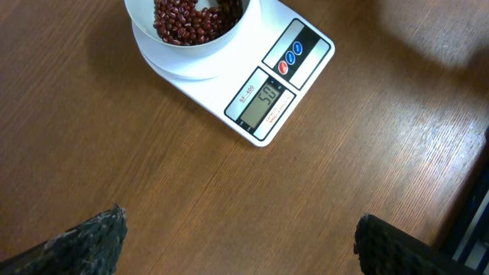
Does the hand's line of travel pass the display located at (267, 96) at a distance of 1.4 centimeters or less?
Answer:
No.
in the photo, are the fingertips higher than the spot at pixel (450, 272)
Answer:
Yes.
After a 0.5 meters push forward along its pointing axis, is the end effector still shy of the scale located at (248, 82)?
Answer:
No.
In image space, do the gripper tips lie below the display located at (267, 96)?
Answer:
Yes.
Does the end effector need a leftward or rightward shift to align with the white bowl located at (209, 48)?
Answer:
left
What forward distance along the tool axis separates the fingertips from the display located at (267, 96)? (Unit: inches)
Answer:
8.0
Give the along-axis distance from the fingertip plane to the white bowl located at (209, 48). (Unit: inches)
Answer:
7.2
